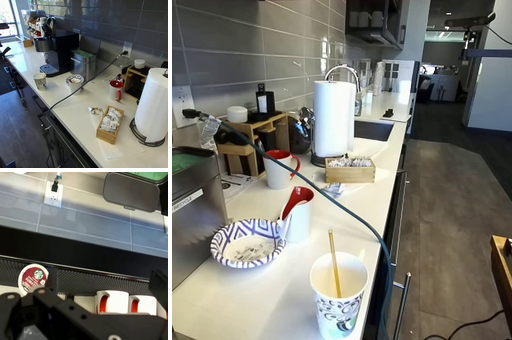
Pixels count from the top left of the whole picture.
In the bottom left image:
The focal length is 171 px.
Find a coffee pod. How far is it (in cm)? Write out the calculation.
Location: (31, 277)
Edges: (18, 283), (46, 270)
Size in the image = √((46 - 18)² + (283 - 270)²) = 31 px
Actual size ≈ 4.8 cm
Depth = focal length × actual size / size in the image = 171 × 4.8 / 31 = 26.5 cm
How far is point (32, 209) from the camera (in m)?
0.644
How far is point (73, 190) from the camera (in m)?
0.718
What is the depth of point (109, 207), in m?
0.752
